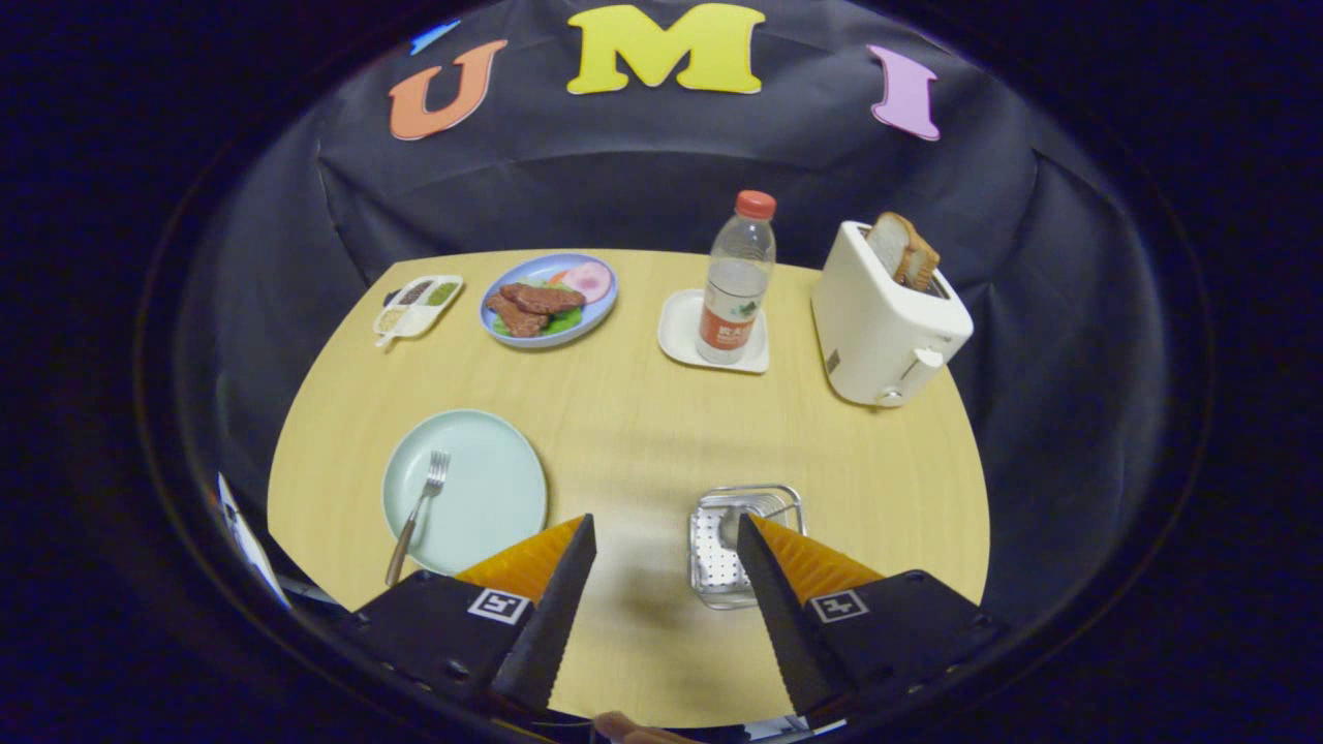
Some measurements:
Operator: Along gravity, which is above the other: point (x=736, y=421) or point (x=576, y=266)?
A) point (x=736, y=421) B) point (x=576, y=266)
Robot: B)
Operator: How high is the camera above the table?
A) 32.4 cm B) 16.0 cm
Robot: A)
